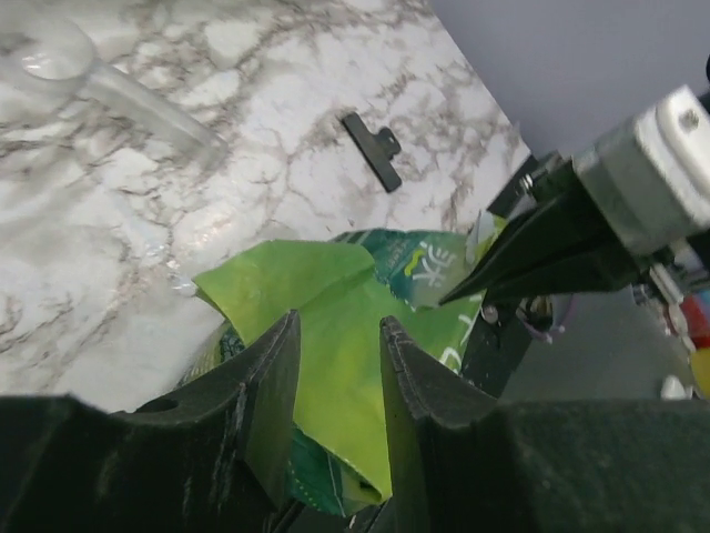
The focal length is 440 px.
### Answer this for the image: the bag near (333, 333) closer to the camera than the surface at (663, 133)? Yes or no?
No.

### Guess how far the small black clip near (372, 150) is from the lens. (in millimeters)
I'd say 499 mm.

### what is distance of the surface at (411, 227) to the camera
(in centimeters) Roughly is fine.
51 cm, roughly.

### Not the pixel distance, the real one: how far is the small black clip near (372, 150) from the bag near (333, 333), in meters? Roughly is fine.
0.32 m or so.

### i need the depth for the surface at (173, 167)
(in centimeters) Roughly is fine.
Its depth is about 37 cm.

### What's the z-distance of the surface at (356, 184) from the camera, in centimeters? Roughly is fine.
Depth: 48 cm.

